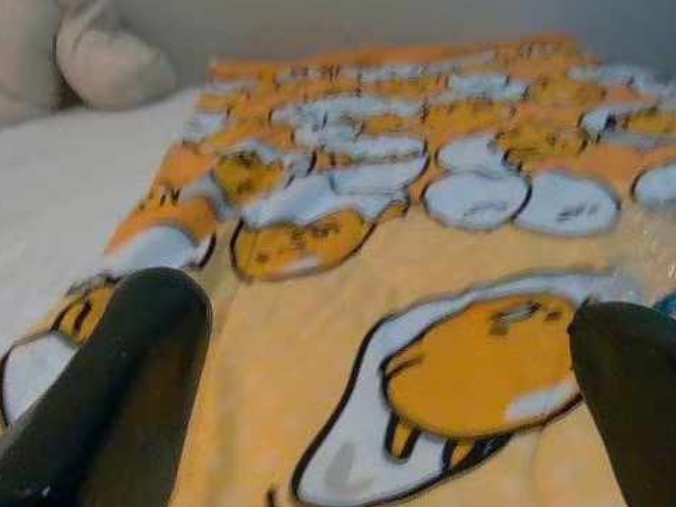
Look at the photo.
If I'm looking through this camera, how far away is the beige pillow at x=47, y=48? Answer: ~1.097 metres
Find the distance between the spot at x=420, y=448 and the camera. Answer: ~0.297 metres
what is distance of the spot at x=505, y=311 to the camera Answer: ~0.388 metres
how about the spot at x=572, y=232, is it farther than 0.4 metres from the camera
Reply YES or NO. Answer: YES
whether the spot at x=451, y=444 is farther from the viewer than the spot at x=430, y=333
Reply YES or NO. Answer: NO
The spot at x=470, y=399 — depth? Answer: ~0.323 metres
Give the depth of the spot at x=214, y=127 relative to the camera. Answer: ~0.902 metres
